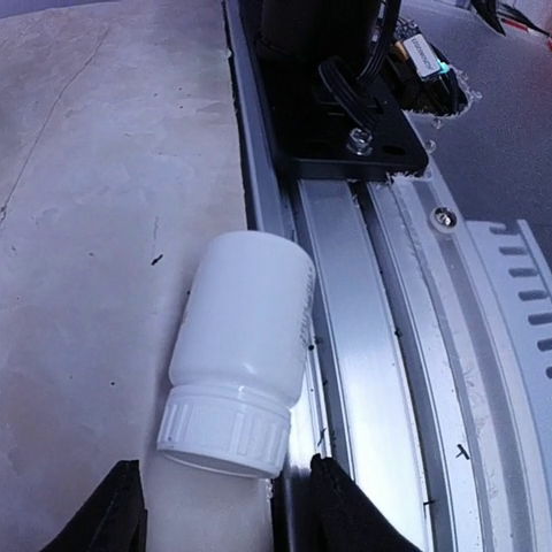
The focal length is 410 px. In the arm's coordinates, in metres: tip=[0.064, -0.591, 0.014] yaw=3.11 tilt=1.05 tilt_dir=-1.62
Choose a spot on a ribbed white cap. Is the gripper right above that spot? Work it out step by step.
Ribbed white cap: pixel (213, 430)
Going straight down, the gripper lands at: (226, 477)
Error right in the image ≈ -0.002 m
Error up in the image ≈ 0.008 m
Image right, in the arm's axes = (cos(yaw), sin(yaw)) = (cos(3.11), sin(3.11)) = (-1.000, 0.032)
Image up, in the arm's axes = (-sin(yaw), cos(yaw)) = (-0.032, -1.000)
Move = error right * image right + error up * image up = -0.002 * (-1.000, 0.032) + 0.008 * (-0.032, -1.000) = (0.002, -0.008) m
Target = tip + move = (0.064, -0.591) + (0.002, -0.008) = (0.066, -0.599) m
Distance to move = sqrt(0.002^2 + (-0.008)^2) = 0.008 m
Lined up (within 0.02 m)? 0.008 < 0.02, so yes
